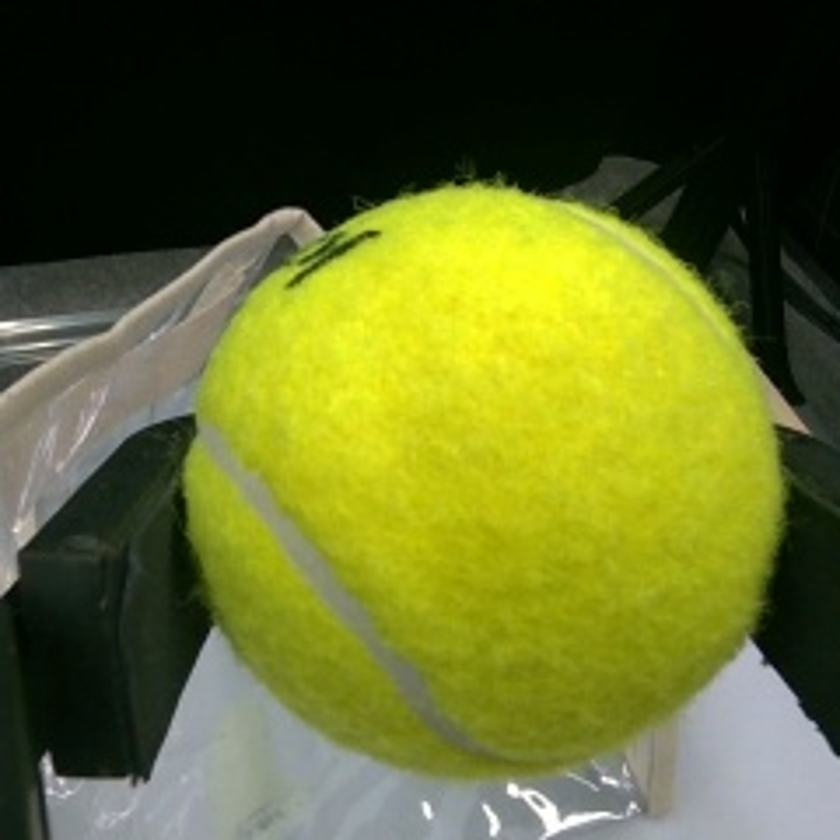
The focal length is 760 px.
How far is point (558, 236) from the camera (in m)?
0.073
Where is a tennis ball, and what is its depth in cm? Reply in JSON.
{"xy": [488, 488], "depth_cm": 6.5}
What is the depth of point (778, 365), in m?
1.356
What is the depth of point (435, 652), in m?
0.068
